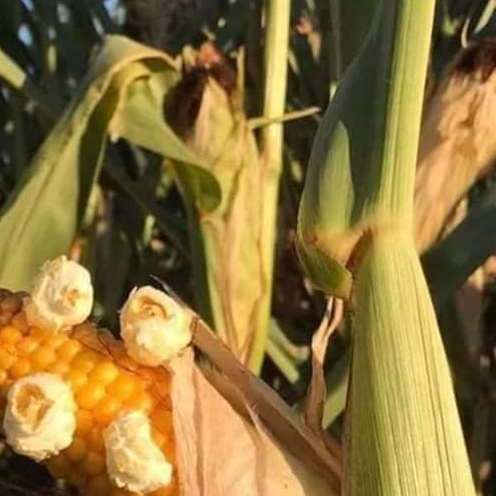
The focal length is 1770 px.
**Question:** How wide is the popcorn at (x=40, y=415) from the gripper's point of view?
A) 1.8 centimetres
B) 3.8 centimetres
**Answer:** A

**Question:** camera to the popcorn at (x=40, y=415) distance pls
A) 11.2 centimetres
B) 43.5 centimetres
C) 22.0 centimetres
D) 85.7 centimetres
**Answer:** B

